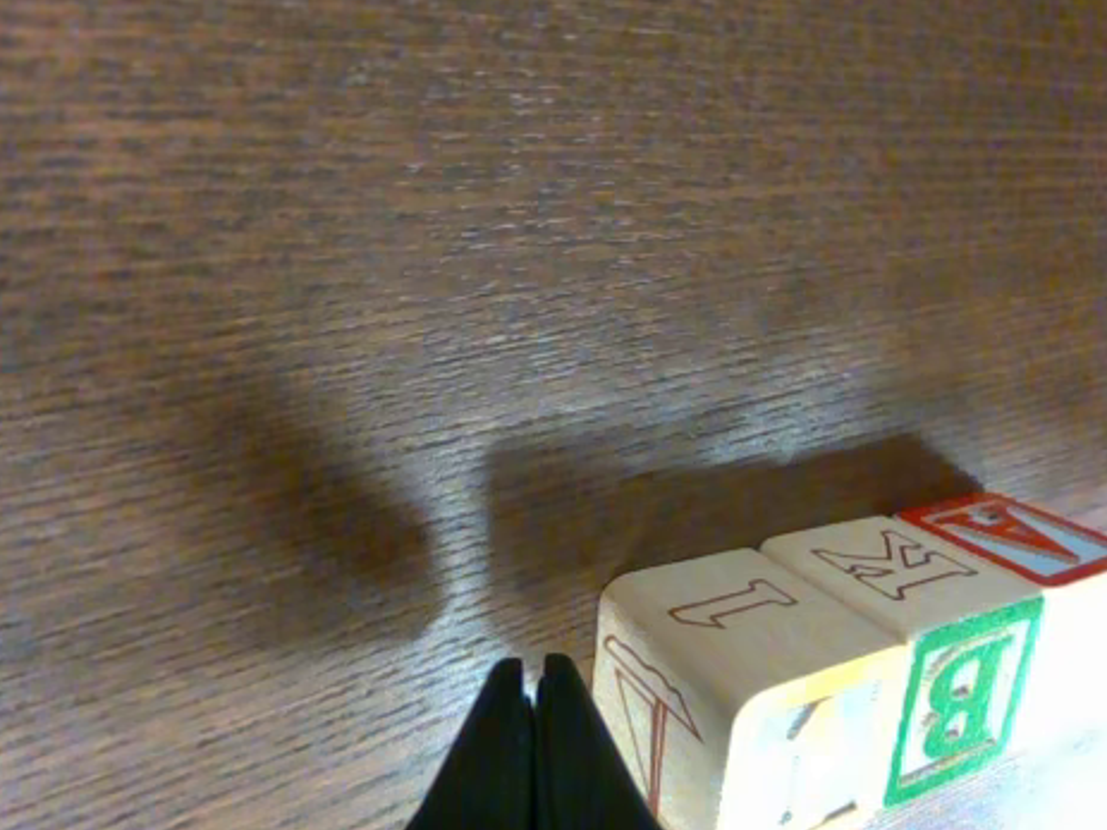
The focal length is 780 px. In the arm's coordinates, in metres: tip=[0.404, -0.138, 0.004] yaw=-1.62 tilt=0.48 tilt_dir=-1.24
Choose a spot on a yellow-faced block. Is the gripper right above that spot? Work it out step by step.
Yellow-faced block: pixel (723, 692)
Spot straight below the gripper: (486, 635)
Error right in the picture: about 0.020 m
Error up in the picture: about 0.003 m
Picture right, in the arm's axes = (cos(yaw), sin(yaw)) = (cos(-1.62), sin(-1.62)) = (-0.049, -0.999)
Picture up, in the arm's axes = (-sin(yaw), cos(yaw)) = (0.999, -0.049)
Move = error right * picture right + error up * picture up = 0.020 * (-0.049, -0.999) + 0.003 * (0.999, -0.049) = (0.002, -0.020) m
Target = tip + move = (0.404, -0.138) + (0.002, -0.020) = (0.406, -0.158) m
Distance to move = sqrt(0.002^2 + (-0.020)^2) = 0.02010 m
Lined up (within 0.02 m)? 0.02010 >= 0.02, so no
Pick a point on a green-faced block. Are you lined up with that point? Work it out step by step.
Green-faced block: pixel (962, 694)
Spot straight below the gripper: (486, 635)
Error right in the picture: about 0.063 m
Error up in the picture: about -0.009 m
Picture right, in the arm's axes = (cos(yaw), sin(yaw)) = (cos(-1.62), sin(-1.62)) = (-0.049, -0.999)
Picture up, in the arm's axes = (-sin(yaw), cos(yaw)) = (0.999, -0.049)
Move = error right * picture right + error up * picture up = 0.063 * (-0.049, -0.999) + (-0.009) * (0.999, -0.049) = (-0.012, -0.062) m
Target = tip + move = (0.404, -0.138) + (-0.012, -0.062) = (0.392, -0.200) m
Distance to move = sqrt((-0.012)^2 + (-0.062)^2) = 0.063 m
Lined up (within 0.02 m)? 0.063 >= 0.02, so no
